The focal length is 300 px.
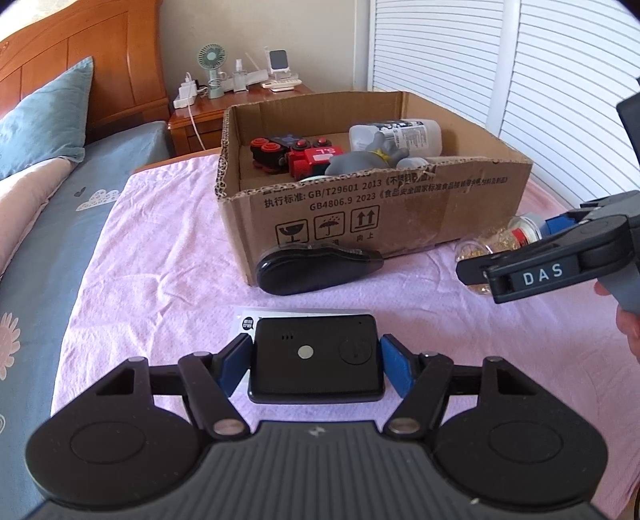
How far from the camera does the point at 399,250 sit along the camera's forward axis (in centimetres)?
22.3

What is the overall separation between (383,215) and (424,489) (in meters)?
0.17

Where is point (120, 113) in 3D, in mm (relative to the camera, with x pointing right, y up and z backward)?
(-687, 545, -769)

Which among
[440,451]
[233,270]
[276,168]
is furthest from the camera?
[276,168]

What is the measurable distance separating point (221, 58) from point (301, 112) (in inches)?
29.59

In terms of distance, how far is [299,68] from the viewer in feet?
3.45

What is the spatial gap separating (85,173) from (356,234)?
0.79m

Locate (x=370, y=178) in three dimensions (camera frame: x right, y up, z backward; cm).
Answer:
(3.2, 5.4, -17.0)

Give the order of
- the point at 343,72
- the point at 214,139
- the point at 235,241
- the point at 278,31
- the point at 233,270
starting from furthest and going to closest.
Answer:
1. the point at 343,72
2. the point at 278,31
3. the point at 214,139
4. the point at 233,270
5. the point at 235,241

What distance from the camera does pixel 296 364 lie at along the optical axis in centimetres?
13.9

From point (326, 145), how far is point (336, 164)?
65mm

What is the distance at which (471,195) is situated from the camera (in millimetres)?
201

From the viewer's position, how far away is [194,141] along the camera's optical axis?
2.572 ft

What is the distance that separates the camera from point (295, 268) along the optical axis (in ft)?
0.61

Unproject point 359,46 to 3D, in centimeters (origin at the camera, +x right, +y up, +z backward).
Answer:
(18.2, 96.0, -101.8)

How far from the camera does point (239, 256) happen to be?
0.616ft

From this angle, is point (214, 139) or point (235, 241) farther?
point (214, 139)

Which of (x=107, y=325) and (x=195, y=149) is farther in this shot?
(x=195, y=149)

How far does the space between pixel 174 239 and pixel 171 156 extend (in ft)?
2.36

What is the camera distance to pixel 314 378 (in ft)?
0.44

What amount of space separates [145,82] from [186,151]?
33.4cm

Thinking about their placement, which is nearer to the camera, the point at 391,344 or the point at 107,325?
the point at 391,344

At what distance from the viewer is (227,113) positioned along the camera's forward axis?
0.973 ft
